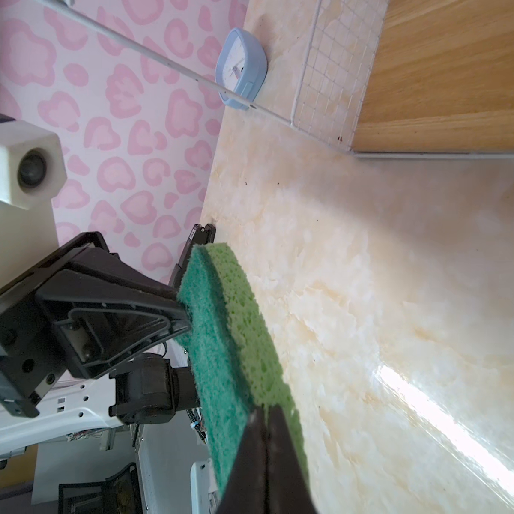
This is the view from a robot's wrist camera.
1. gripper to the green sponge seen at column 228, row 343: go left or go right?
It's left for the green sponge seen at column 228, row 343.
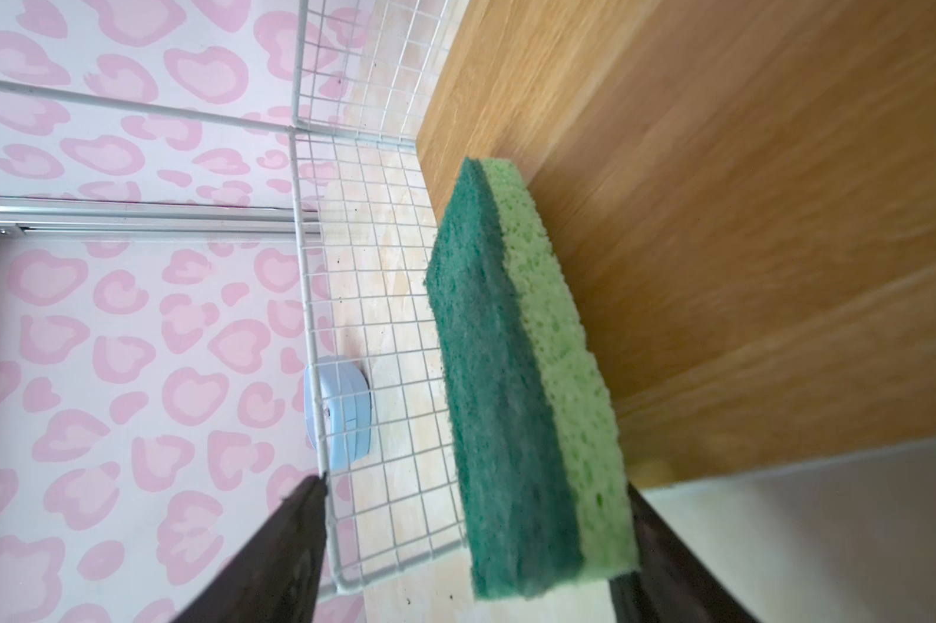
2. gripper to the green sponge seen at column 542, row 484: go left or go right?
It's right for the green sponge seen at column 542, row 484.
